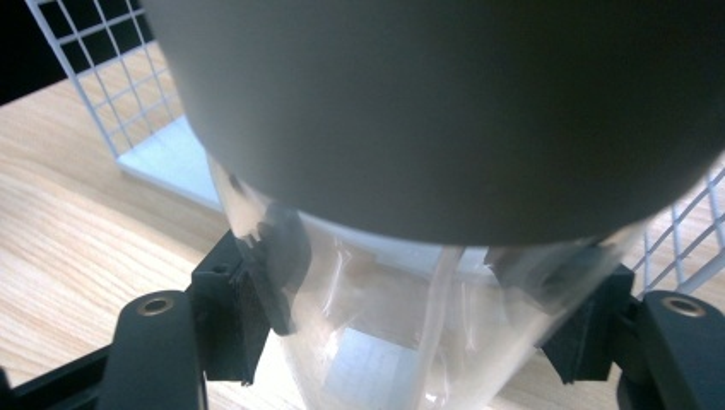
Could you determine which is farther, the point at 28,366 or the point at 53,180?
the point at 53,180

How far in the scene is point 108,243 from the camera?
11.10 inches

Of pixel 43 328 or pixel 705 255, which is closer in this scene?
pixel 43 328

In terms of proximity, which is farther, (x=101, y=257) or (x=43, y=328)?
(x=101, y=257)

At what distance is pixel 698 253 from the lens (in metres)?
0.28

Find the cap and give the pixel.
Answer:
[428, 128]

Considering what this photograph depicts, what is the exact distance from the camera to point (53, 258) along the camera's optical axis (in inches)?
10.71

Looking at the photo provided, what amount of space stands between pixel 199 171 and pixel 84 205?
96 millimetres

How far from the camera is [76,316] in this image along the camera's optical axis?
0.24m

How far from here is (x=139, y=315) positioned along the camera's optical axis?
62 millimetres

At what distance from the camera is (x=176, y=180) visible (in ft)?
1.03

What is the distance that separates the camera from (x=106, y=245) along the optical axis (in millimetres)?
281

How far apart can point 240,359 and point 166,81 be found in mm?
462

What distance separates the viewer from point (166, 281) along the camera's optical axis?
26.1cm

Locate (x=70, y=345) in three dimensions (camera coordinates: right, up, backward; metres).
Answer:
(-0.181, -0.088, -0.229)

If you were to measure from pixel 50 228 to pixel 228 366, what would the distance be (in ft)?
1.01

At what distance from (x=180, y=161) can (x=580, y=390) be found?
13.52 inches

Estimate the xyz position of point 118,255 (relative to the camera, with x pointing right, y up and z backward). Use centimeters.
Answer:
(-18.1, -3.8, -27.5)
